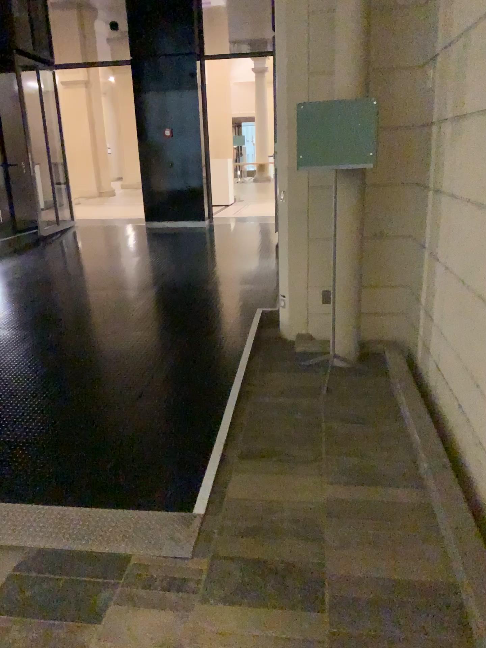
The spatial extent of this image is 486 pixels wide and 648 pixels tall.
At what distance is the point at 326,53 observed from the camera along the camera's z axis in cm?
374

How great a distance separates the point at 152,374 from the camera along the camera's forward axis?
146 inches

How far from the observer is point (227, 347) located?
4117 mm

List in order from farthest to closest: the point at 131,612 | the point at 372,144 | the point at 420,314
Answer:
the point at 420,314, the point at 372,144, the point at 131,612

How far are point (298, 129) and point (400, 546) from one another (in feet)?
8.34

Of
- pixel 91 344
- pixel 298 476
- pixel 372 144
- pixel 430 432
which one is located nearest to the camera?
pixel 298 476

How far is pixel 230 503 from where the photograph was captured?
246cm

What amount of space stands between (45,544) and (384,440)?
1.76m

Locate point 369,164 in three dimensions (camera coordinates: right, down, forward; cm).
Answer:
(93, -117, 402)

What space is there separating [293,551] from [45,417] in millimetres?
1759

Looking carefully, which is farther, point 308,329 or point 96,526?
point 308,329

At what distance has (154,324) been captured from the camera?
179 inches

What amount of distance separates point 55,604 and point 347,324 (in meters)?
2.62

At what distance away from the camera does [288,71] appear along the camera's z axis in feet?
13.1

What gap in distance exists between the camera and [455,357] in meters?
2.88

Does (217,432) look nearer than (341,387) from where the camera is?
Yes

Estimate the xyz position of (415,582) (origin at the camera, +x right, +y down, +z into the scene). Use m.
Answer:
(0.63, 0.95, 1.97)

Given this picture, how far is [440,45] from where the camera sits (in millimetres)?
3158

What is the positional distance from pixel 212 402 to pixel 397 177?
7.29 ft

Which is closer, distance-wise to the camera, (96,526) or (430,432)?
(96,526)

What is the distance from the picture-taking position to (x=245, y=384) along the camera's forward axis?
3.70 meters

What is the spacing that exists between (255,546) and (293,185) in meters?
2.83

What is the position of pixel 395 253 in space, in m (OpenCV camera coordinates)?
(1.19, -0.54, 4.26)
